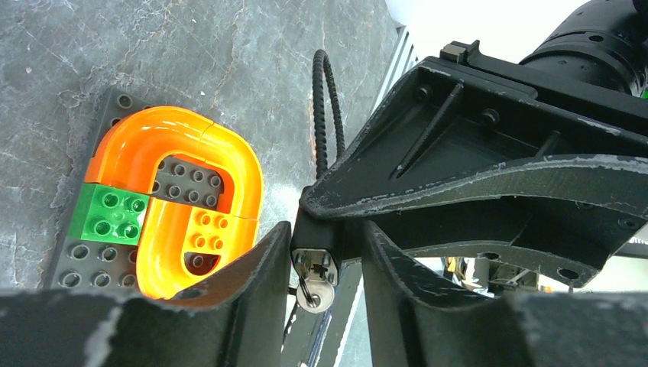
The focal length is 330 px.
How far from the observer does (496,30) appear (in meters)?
0.583

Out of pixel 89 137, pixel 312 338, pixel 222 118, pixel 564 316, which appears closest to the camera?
pixel 564 316

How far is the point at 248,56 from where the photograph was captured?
12.22 inches

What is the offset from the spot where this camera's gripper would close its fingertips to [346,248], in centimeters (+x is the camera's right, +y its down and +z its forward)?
(1.0, 1.1, 0.2)

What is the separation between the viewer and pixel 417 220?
0.157 m

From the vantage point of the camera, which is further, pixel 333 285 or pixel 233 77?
pixel 233 77

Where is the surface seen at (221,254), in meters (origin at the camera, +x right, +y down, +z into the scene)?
(-0.083, 0.054, 0.252)

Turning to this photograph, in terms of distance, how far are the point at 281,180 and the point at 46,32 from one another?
8.39 inches

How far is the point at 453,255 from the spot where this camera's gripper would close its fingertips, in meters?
0.063

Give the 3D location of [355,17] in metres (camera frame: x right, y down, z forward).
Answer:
(0.038, -0.242, 0.476)

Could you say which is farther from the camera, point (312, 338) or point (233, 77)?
point (312, 338)

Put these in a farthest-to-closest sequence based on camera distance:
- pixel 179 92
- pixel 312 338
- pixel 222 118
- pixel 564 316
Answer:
pixel 312 338
pixel 222 118
pixel 179 92
pixel 564 316

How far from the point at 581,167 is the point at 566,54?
80 millimetres

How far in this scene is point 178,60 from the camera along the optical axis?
253 mm

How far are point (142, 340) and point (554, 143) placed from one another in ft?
0.427

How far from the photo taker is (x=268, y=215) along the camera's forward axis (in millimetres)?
334

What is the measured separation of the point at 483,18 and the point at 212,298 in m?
0.662

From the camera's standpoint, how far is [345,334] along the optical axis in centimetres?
45.1

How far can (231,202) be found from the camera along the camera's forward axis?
26.4cm

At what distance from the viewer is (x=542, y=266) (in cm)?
14.8

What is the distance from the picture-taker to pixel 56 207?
0.192 meters

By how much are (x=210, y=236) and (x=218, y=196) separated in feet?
0.134

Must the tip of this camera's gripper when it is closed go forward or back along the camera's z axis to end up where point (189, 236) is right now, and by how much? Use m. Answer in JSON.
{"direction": "forward", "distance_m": 0.080}

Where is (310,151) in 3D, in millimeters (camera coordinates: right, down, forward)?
(-22, -38, 389)

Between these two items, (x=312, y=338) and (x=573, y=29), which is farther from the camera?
(x=312, y=338)

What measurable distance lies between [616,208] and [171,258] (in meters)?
0.234

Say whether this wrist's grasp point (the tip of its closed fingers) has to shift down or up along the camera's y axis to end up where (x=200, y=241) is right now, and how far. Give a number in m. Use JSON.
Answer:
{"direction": "down", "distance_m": 0.022}
